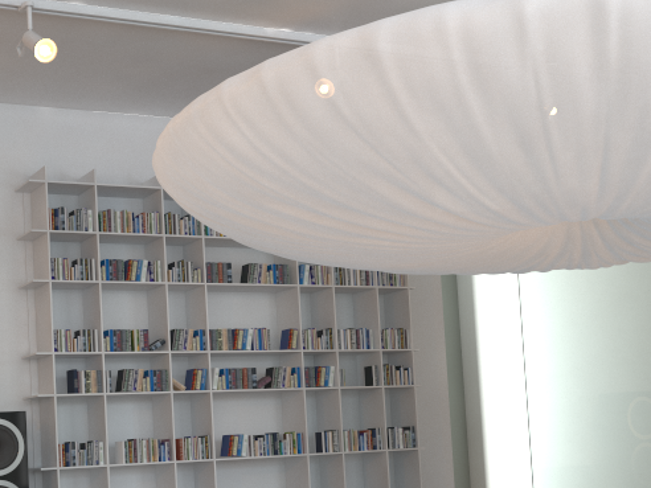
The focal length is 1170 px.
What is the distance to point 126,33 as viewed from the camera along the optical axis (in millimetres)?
4713

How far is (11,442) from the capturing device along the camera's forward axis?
4.86 m

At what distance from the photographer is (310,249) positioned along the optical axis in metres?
2.10

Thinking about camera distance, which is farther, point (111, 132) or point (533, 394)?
point (111, 132)

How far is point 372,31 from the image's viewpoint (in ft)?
4.93

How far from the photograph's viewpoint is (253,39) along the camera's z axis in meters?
4.80

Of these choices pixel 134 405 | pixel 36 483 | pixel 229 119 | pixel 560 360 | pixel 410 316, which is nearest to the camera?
pixel 229 119

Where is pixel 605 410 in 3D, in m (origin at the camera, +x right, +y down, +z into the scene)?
(0.84, 0.51, 3.61)

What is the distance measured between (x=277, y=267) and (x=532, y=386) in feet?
7.18

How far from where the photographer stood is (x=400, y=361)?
624 centimetres

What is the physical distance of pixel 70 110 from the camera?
563 centimetres

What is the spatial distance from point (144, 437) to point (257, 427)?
620 mm

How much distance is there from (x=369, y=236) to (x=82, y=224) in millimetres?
3608

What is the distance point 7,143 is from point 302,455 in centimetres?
206

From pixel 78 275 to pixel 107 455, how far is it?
832 millimetres

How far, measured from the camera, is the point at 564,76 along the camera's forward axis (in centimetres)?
147

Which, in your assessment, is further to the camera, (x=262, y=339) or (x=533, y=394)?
(x=262, y=339)

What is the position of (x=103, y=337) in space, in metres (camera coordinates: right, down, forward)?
(-1.02, 0.43, 5.31)

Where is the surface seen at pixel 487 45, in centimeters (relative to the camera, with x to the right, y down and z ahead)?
(19, -23, 146)

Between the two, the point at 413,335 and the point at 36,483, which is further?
the point at 413,335

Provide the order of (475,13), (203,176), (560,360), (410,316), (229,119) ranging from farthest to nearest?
(410,316) → (560,360) → (203,176) → (229,119) → (475,13)

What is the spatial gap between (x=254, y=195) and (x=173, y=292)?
3.96 meters

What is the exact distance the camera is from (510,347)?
8.97 metres
